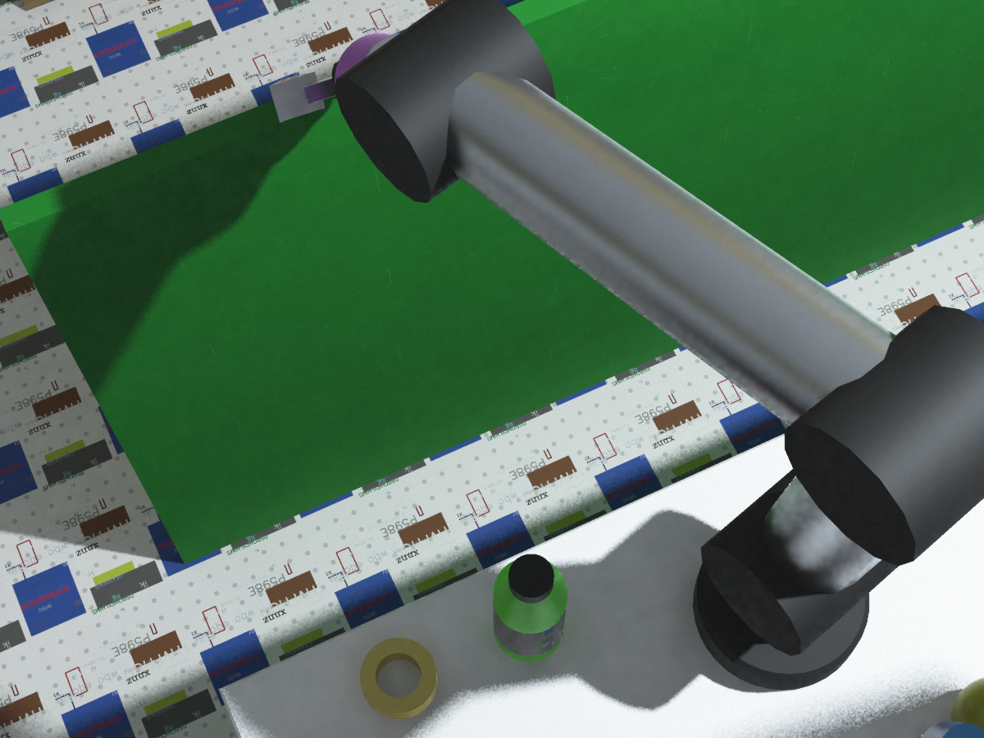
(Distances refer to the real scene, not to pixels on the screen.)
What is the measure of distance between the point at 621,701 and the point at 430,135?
44.7 cm

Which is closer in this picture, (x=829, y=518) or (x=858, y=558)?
(x=829, y=518)

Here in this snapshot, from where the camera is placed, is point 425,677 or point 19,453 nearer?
point 425,677

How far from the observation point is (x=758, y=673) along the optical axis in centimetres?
126.0

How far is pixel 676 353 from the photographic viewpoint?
2.136m

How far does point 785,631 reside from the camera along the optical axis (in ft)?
3.795

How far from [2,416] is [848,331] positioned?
1.390 m

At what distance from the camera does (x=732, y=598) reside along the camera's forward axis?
3.947 feet

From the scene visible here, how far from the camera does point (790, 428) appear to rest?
93.4 centimetres

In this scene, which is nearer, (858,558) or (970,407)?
(970,407)

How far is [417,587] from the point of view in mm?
2024

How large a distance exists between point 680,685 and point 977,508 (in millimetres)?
261

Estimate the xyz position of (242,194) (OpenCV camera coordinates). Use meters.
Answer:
(-0.193, -0.134, 1.399)

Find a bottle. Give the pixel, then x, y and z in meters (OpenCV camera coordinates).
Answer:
(529,608), at (0.025, 0.158, 1.200)

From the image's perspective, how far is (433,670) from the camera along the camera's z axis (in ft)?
4.182

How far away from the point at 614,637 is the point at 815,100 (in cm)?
64.3

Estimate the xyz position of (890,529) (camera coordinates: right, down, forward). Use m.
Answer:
(0.200, 0.081, 0.913)

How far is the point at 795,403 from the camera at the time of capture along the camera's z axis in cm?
94.7
